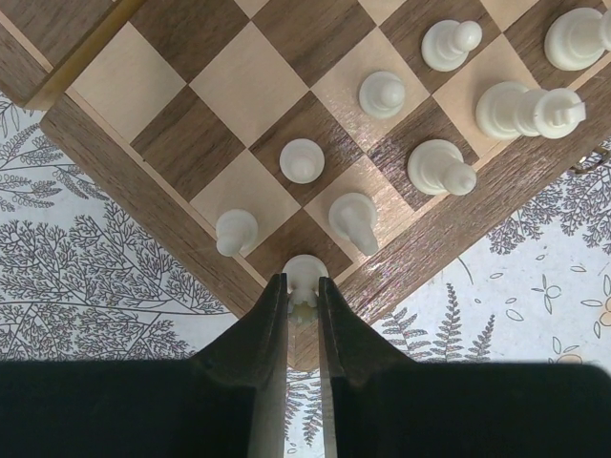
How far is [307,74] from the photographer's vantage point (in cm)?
14.3

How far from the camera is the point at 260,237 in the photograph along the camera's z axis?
0.159 m

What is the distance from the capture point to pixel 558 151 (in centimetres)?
14.9

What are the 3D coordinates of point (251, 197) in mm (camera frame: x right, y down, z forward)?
(-20, -12, 155)

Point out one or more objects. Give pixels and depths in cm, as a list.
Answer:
- white rook (305, 267): 15.3 cm
- board (221, 66): 14.2 cm

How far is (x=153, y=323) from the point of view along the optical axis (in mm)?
198

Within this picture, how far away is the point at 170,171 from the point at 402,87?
0.288 feet

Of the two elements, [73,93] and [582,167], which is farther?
[582,167]

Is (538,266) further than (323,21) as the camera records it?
Yes

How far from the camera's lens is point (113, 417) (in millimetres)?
31

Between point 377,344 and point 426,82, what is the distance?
9.9 cm

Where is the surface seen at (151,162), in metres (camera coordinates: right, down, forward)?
(-0.056, -0.024, 0.151)

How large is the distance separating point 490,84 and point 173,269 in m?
0.152

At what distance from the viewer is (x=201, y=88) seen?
0.144 meters

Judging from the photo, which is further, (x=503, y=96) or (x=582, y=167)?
(x=582, y=167)

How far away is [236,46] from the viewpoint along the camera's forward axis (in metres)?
0.140

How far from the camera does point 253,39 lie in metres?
0.140

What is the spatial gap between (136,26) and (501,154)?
0.447 ft
